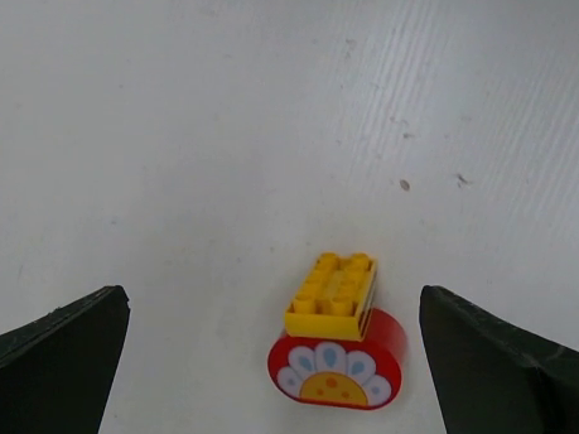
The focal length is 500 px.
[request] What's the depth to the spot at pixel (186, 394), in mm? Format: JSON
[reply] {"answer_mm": 285}
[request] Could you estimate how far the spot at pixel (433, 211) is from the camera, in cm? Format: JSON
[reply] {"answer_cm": 24.4}
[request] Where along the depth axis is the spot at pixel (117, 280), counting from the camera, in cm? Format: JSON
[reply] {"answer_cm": 29.8}
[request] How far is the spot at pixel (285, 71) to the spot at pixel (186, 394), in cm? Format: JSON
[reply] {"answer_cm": 19.2}
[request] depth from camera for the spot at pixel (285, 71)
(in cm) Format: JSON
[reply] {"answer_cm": 26.7}
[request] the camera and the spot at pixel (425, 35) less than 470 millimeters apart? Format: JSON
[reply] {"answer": true}
